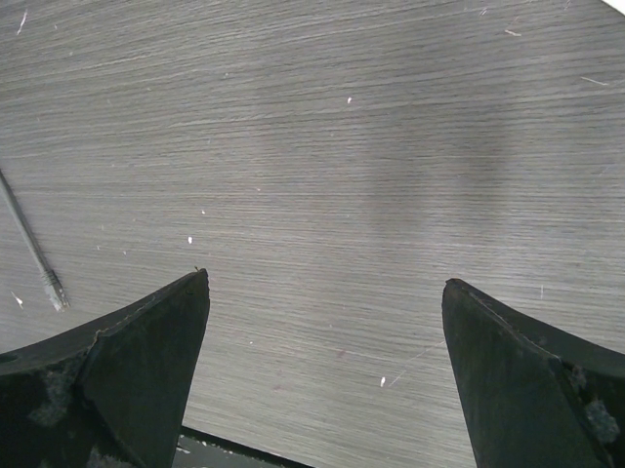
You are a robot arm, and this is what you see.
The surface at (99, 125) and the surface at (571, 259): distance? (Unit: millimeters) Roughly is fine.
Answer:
366
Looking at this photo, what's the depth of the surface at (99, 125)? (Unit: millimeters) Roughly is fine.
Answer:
361
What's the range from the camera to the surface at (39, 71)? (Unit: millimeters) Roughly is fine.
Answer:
378
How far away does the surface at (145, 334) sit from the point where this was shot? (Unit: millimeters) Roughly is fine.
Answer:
102
